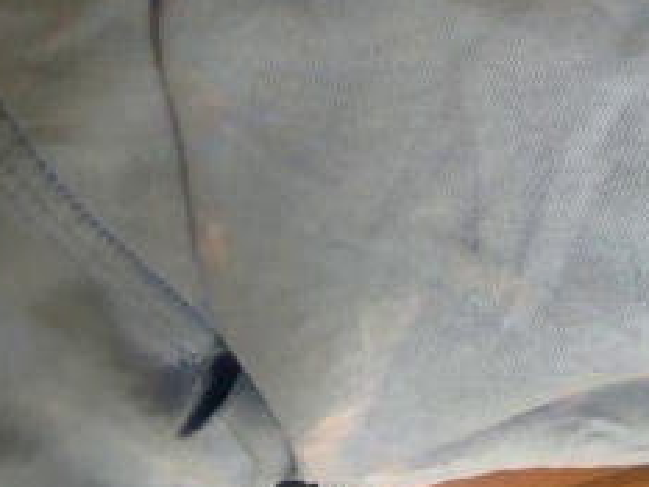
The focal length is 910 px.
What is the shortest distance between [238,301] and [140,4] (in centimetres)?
5.8

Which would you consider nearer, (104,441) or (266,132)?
(266,132)

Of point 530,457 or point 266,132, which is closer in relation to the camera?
point 266,132

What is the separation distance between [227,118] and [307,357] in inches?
1.99

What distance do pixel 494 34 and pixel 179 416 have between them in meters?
0.106

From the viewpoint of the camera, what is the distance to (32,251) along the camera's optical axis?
0.176 metres

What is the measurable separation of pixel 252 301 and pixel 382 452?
0.155ft

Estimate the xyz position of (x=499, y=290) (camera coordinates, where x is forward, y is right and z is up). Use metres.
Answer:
(0.174, 0.034, -0.009)

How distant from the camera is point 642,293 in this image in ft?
0.578

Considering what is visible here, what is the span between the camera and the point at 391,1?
0.501 feet

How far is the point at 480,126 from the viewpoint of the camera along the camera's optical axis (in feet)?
0.529

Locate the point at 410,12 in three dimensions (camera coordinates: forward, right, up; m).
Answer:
(0.153, 0.015, 0.040)

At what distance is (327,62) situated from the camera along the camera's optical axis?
0.156 m

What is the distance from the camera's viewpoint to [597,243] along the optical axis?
0.174 m

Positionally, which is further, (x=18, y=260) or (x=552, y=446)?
(x=552, y=446)

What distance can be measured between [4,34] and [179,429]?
9.2cm

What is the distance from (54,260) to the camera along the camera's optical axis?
0.177 metres

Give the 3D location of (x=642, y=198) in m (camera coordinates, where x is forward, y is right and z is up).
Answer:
(0.172, 0.061, 0.009)

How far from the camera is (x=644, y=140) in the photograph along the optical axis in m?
0.168

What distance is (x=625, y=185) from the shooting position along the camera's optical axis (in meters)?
0.171

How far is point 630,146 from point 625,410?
74 millimetres
